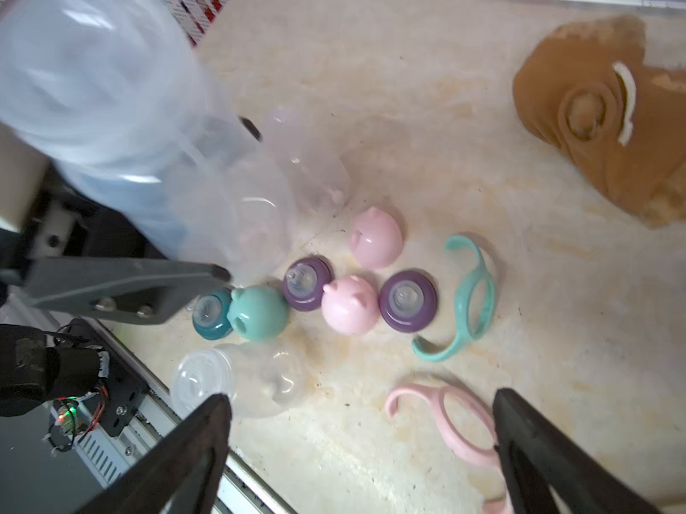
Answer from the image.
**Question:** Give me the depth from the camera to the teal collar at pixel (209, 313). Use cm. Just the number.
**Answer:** 39.7

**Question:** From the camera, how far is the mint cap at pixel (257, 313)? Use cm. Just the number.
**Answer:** 35.5

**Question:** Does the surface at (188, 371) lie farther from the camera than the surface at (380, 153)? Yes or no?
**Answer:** No

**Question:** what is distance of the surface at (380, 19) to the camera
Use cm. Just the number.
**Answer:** 49.4

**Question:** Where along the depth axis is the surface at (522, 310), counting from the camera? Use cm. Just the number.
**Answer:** 30.6

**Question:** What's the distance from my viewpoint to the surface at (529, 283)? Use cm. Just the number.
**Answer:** 31.0

